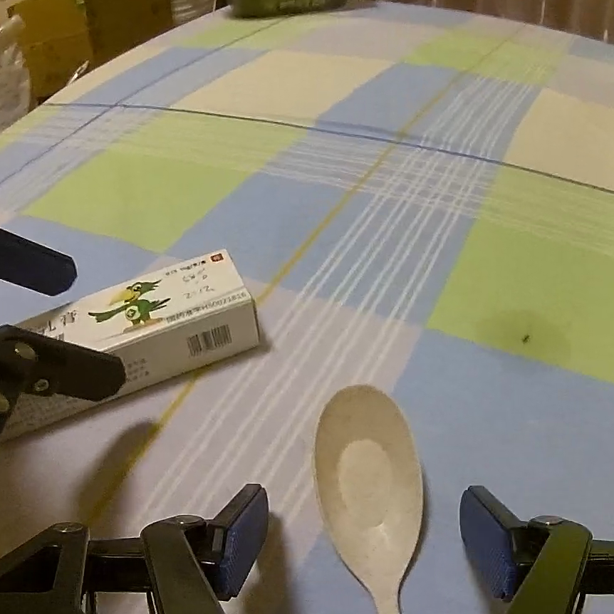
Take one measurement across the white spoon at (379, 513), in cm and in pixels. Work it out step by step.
Real size ≈ 2.9 cm
Edge pixels: (323, 520), (423, 508)
Size in the image = √((423 - 323)² + (520 - 508)²) = 101 px
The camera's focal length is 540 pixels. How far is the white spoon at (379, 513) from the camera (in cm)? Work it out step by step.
Distance from the camera = focal length × real size / size in the image = 540 × 2.9 / 101 = 15.5 cm
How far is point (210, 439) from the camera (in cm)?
19.1
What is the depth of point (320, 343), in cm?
22.3
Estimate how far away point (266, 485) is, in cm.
17.9
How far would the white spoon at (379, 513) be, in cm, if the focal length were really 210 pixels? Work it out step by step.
Distance from the camera = focal length × real size / size in the image = 210 × 2.9 / 101 = 6.0 cm
